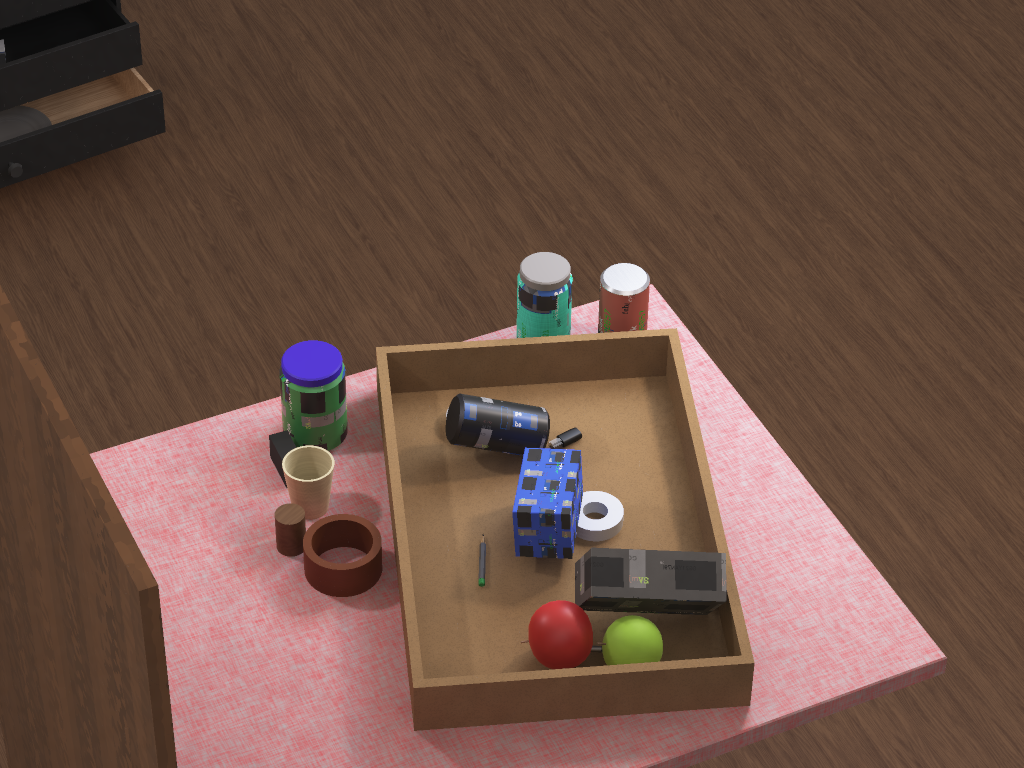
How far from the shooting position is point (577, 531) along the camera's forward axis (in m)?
3.54

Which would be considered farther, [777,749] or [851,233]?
[851,233]

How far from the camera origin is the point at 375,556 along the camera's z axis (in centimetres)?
345.8

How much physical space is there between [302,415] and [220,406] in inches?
52.25

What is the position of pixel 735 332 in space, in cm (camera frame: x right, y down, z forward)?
(40.2, -9.3, 507.9)

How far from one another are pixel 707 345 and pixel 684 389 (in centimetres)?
140.9

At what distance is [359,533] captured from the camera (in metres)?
3.51

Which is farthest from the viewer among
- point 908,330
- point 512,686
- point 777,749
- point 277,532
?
point 908,330

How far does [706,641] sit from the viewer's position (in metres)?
3.42

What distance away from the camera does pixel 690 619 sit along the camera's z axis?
3447mm

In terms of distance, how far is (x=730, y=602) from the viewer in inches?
132.66

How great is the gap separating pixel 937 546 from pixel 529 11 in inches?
66.18

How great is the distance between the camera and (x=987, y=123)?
5554 mm

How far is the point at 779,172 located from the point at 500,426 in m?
1.96

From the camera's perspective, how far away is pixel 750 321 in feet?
16.74

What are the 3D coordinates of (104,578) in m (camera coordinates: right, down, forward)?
(-0.413, 0.197, 2.856)

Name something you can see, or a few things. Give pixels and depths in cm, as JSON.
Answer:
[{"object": "cup", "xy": [309, 479], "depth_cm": 358.8}]

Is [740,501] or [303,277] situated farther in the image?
[303,277]
